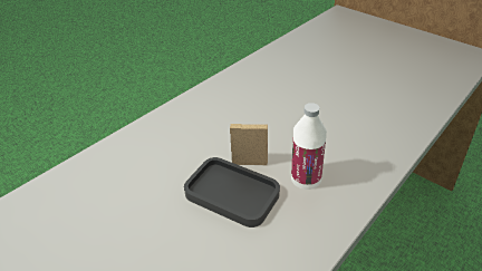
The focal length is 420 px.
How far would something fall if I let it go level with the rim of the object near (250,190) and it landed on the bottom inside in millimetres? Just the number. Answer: 15
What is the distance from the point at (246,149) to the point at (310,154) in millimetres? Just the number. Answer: 166
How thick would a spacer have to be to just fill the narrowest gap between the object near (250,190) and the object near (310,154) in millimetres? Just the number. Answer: 39
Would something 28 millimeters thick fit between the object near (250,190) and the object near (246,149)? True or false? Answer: false
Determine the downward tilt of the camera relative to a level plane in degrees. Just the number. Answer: 41
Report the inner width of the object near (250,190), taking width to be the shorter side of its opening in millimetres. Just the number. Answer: 104
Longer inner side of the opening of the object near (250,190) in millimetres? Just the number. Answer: 172
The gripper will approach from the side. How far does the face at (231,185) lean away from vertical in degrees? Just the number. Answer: 90
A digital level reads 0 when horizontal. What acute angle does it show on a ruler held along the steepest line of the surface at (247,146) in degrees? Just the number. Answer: 90
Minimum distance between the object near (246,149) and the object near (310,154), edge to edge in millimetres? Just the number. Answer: 62
